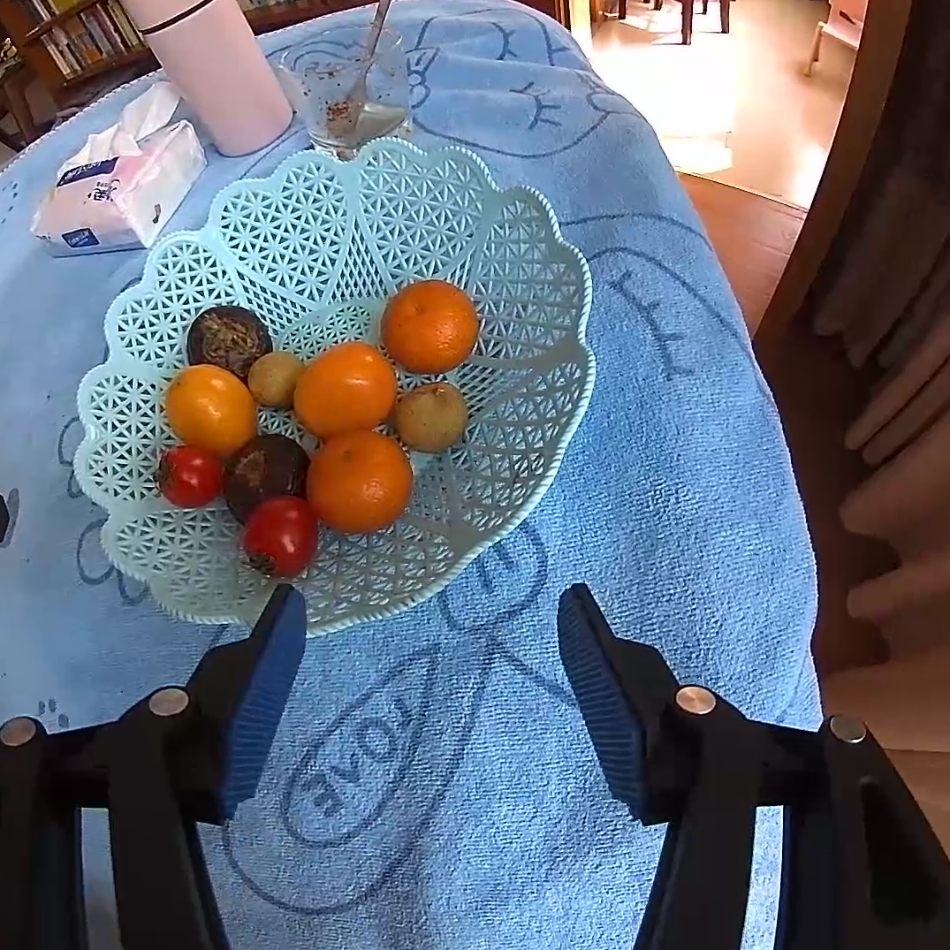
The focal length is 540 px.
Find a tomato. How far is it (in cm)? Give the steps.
Location: (278, 541)
Endpoints: (268, 574), (294, 497)
Span in pixels = sqrt((294 - 268)**2 + (574 - 497)**2) = 81 px
Real span ~ 2.9 cm
Distance = focal length * real span / span in pixels = 540 * 2.9 / 81 = 19.3 cm
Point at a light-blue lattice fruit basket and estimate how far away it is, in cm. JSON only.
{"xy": [312, 246], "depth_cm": 25.2}
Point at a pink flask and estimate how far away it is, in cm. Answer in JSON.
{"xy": [194, 26], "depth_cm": 22.9}
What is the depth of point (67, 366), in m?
0.290
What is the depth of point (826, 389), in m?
0.838
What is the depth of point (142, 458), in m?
0.217
